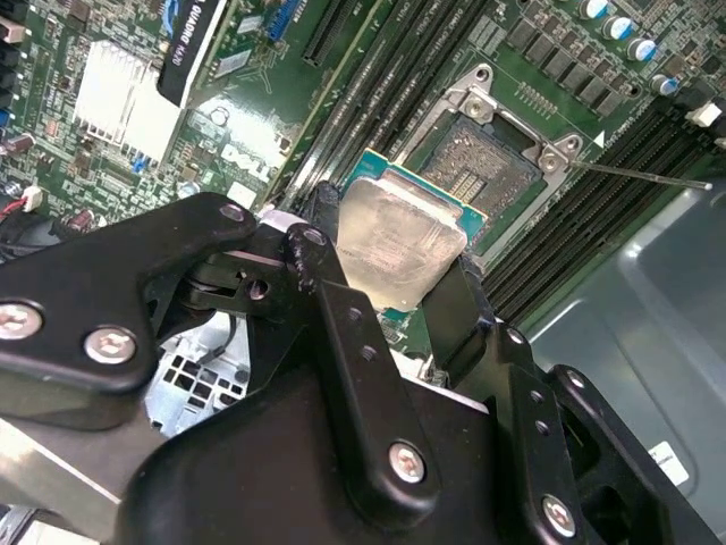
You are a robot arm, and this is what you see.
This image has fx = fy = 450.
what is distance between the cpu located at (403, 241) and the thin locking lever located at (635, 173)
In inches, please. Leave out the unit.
5.7
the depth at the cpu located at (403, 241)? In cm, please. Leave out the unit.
14.4
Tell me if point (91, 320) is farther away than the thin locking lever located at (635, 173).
Nope
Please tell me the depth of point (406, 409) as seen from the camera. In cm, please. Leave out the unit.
7.1
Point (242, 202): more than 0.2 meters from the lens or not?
Yep
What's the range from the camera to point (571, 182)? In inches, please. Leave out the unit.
8.8
